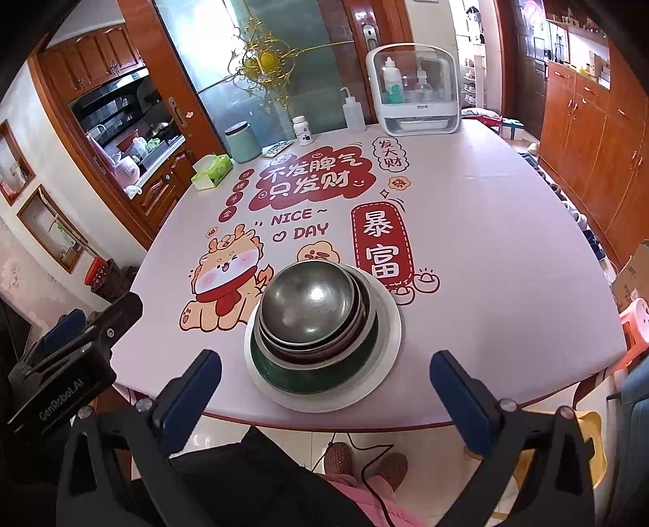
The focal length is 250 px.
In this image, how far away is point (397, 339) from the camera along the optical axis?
304mm

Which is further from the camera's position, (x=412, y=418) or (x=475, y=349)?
(x=475, y=349)

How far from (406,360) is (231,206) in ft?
1.912

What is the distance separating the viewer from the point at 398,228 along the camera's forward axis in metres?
0.434

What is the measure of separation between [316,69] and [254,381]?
0.911 m

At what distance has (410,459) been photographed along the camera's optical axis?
746 mm

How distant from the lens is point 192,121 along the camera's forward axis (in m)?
0.731

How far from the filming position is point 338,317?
0.255 metres

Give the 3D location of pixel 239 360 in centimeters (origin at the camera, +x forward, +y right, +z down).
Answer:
(35.9, -13.5, 12.8)

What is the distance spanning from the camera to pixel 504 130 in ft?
5.780

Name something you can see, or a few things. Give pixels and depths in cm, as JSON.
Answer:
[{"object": "shiny steel bowl", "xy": [306, 302], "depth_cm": 27.6}, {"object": "glossy green bowl", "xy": [316, 375], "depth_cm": 25.4}, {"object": "smooth white plate", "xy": [387, 324], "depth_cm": 32.0}, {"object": "matt printed tablecloth", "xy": [487, 227], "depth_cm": 38.5}]

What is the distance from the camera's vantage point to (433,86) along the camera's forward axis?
508mm

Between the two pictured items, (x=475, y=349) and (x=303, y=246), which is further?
(x=303, y=246)

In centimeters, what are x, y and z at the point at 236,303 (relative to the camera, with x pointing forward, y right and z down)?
(42.7, -16.2, 4.3)

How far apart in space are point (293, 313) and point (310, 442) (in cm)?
89.2

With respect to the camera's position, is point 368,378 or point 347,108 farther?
point 347,108

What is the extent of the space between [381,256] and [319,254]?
111mm

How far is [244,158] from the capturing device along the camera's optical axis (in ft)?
2.570
